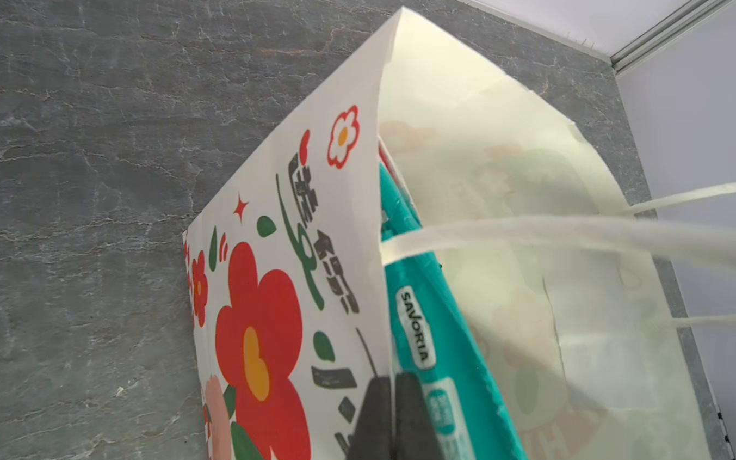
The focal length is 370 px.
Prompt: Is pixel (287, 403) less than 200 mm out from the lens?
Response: Yes

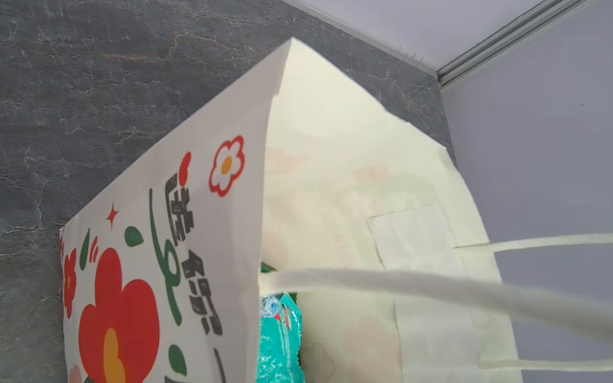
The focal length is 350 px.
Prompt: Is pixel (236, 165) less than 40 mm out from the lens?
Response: No

